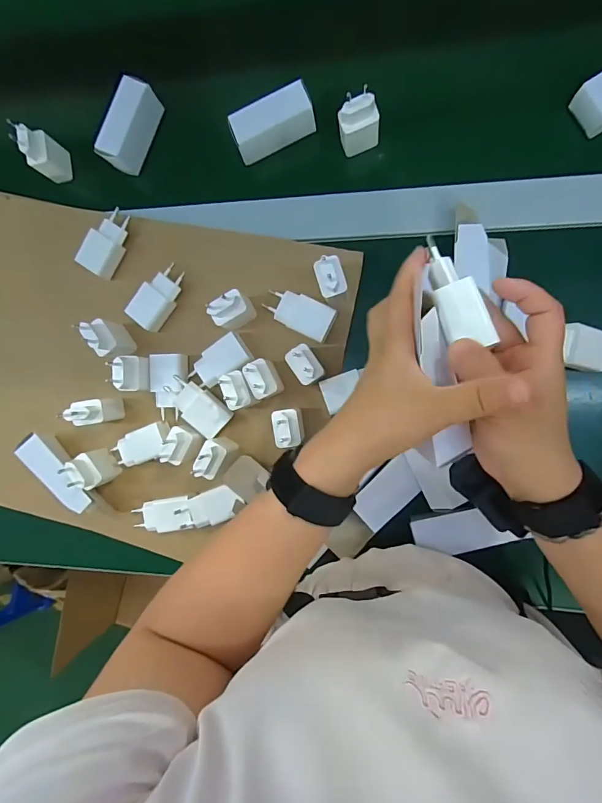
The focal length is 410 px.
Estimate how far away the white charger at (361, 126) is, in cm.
43.6
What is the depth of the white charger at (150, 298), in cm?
48.2
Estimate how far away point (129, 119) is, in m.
0.47
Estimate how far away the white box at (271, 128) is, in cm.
46.3
